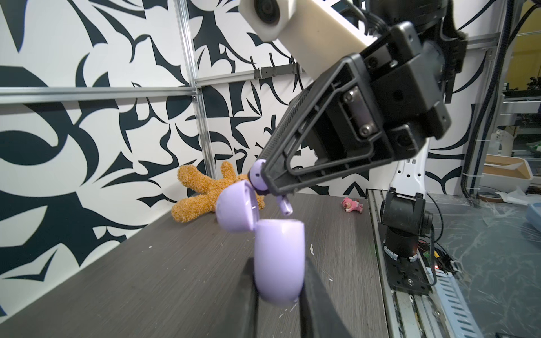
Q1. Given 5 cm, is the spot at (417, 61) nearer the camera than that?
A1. No

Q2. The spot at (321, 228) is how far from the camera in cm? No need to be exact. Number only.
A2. 55

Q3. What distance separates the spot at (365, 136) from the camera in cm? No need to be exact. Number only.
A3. 11

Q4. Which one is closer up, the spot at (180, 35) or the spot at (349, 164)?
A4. spot at (349, 164)

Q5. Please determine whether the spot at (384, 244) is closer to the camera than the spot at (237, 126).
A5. Yes

